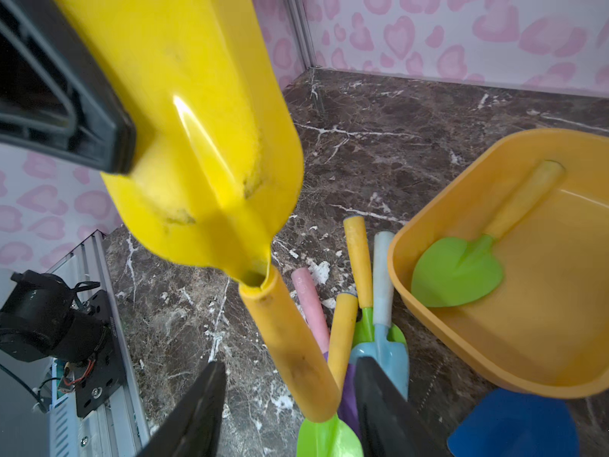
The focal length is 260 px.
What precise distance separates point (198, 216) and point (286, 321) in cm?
4.7

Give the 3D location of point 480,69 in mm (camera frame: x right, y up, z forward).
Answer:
(320, 271, 496)

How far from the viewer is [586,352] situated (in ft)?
0.756

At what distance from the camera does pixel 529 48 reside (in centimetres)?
43.4

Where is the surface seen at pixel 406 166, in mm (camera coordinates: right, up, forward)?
(158, 91, 418)

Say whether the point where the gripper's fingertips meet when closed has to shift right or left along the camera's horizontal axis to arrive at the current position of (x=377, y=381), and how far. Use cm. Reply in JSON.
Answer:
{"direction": "right", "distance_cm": 2.9}

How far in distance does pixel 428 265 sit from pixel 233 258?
0.274m

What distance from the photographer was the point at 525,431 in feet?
0.710

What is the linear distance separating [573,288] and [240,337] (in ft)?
1.157

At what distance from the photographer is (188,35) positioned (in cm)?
6.9

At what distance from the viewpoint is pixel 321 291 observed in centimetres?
33.6

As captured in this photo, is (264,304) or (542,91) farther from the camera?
(542,91)

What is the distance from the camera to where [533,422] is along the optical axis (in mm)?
219

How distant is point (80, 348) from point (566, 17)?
0.817 m

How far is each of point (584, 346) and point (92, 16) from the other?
0.368 m

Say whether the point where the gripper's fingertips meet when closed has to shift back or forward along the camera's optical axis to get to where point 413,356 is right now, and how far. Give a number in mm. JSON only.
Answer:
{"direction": "forward", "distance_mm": 173}

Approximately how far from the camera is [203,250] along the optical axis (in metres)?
0.080

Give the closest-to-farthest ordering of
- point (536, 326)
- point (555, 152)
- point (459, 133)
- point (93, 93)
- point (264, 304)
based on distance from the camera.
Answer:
point (93, 93) < point (264, 304) < point (536, 326) < point (555, 152) < point (459, 133)

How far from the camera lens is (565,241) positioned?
0.936 ft

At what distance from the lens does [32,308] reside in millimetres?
289

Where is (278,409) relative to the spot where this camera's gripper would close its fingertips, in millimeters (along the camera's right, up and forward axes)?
(-22, -130, 177)

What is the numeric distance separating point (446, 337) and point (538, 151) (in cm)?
23.3

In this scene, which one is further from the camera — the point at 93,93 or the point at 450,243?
the point at 450,243

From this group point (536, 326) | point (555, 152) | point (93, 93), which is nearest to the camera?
point (93, 93)

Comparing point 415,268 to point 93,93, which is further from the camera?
point 415,268

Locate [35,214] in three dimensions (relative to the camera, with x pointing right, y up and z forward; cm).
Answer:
(-58.5, 2.9, 51.0)

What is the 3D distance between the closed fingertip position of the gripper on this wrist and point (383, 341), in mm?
190
